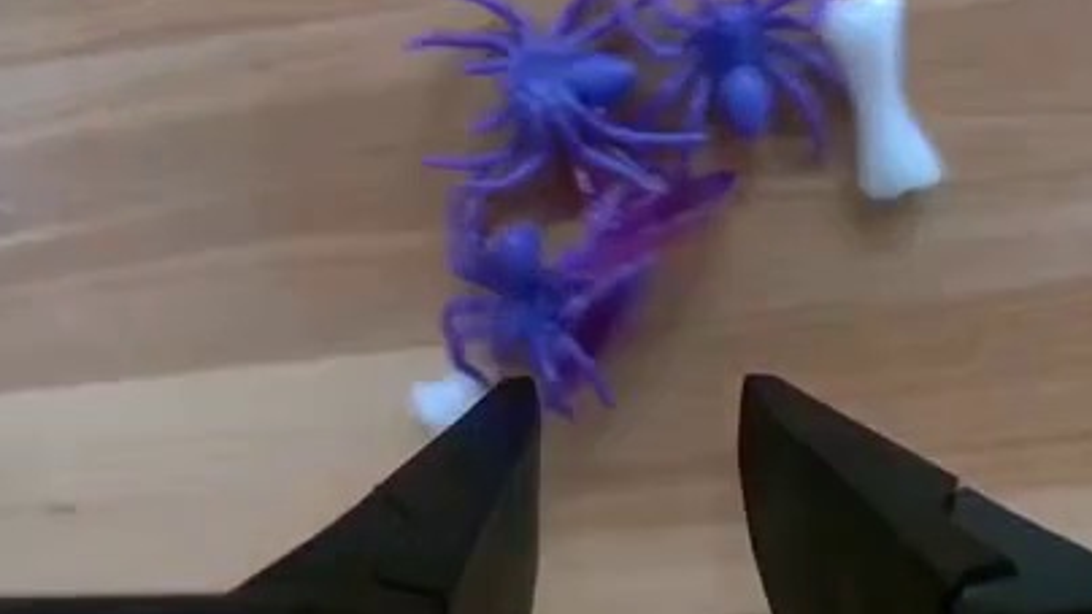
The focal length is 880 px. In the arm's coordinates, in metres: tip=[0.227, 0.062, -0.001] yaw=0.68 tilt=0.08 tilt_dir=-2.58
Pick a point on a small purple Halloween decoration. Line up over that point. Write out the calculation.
Small purple Halloween decoration: pixel (547, 312)
Going straight down, the gripper lands at: (652, 367)
Error right in the image ≈ -0.014 m
Error up in the image ≈ 0.010 m
Image right, in the arm's axes = (cos(yaw), sin(yaw)) = (cos(0.68), sin(0.68)) = (0.778, 0.629)
Image up, in the arm's axes = (-sin(yaw), cos(yaw)) = (-0.629, 0.778)
Move = error right × image right + error up × image up = -0.014 × (0.778, 0.629) + 0.010 × (-0.629, 0.778) = (-0.017, -0.001) m
Target = tip + move = (0.227, 0.062) + (-0.017, -0.001) = (0.210, 0.061) m
Length of the move = √((-0.017)² + (-0.001)²) = 0.017 m
Lined up to begin with (within 0.02 m)? 0.017 < 0.02, so yes
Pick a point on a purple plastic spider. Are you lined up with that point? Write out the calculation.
Purple plastic spider: pixel (741, 47)
Going straight down, the gripper lands at: (652, 367)
Error right in the image ≈ 0.009 m
Error up in the image ≈ 0.043 m
Image right, in the arm's axes = (cos(yaw), sin(yaw)) = (cos(0.68), sin(0.68)) = (0.778, 0.629)
Image up, in the arm's axes = (-sin(yaw), cos(yaw)) = (-0.629, 0.778)
Move = error right × image right + error up × image up = 0.009 × (0.778, 0.629) + 0.043 × (-0.629, 0.778) = (-0.020, 0.039) m
Target = tip + move = (0.227, 0.062) + (-0.020, 0.039) = (0.207, 0.101) m
Length of the move = √((-0.020)² + 0.039²) = 0.044 m
Lined up (within 0.02 m)? 0.044 ≥ 0.02, so no
